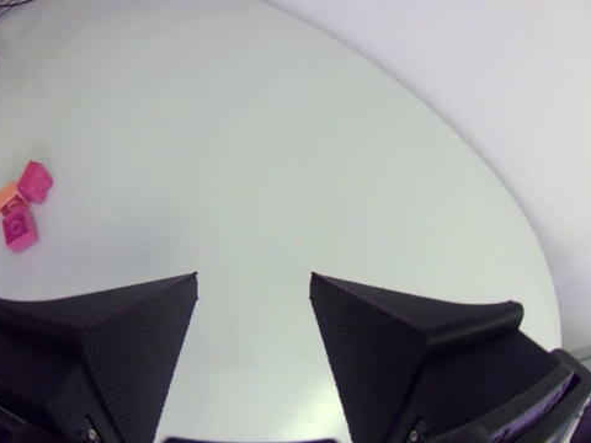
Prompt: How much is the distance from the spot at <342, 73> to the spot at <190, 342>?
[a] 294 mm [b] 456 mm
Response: b

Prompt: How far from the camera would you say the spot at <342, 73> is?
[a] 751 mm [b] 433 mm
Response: b

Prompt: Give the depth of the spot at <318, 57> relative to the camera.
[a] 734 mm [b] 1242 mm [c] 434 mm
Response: c

